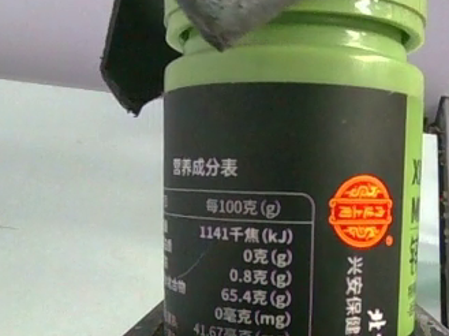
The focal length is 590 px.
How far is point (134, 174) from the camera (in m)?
0.590
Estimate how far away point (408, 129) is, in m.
0.103
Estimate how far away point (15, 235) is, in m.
0.514
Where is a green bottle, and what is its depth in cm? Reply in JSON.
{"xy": [291, 108], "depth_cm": 9.3}
